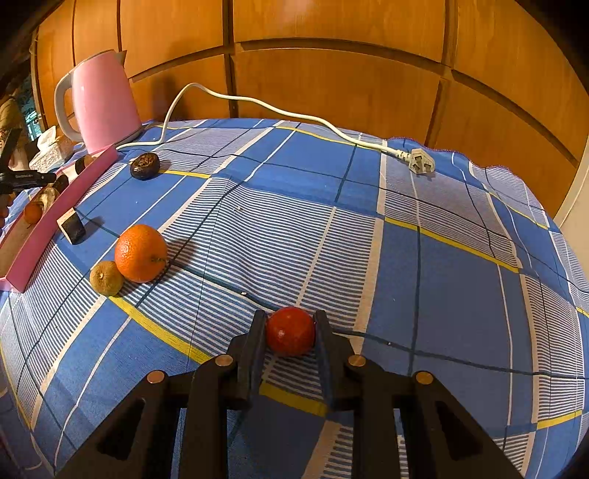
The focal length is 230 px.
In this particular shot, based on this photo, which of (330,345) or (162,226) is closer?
(330,345)

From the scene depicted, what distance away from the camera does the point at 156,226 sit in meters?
0.175

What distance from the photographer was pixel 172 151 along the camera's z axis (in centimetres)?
27.4

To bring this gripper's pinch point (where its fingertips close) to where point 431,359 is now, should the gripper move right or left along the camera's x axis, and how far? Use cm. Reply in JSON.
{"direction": "right", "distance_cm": 8.1}

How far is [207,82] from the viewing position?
0.344 metres

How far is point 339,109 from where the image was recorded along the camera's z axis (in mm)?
325

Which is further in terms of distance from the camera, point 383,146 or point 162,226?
point 383,146

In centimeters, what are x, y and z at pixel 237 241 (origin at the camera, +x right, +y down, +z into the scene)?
(-3.8, -1.2, 16.2)

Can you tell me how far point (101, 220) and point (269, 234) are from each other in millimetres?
191

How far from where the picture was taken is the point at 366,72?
0.259m

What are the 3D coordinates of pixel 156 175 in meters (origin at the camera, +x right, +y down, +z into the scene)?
(-0.167, -0.102, 0.235)

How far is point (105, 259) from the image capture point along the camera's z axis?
0.147 m

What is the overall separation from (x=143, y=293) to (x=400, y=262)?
0.597ft

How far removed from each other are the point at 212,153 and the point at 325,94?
22.2 cm

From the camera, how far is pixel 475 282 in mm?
137

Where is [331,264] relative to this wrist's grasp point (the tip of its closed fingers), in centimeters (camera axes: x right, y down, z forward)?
(2.6, -3.2, 2.0)

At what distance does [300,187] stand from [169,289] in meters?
0.145

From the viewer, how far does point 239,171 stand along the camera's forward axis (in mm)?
226

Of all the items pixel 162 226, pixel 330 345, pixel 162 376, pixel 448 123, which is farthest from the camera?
pixel 448 123

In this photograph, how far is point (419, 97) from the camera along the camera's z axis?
0.253m

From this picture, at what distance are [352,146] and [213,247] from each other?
0.239m

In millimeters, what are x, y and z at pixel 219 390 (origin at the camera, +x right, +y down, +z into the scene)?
(-24, 44, 64)

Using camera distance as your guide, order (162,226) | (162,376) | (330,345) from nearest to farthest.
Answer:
(162,376)
(330,345)
(162,226)

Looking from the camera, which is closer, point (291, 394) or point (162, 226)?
point (291, 394)

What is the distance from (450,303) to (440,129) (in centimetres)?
32.3

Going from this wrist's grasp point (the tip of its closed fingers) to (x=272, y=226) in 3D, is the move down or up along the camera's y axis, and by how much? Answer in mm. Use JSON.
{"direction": "up", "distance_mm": 60}

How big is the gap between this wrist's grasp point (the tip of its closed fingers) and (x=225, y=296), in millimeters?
42
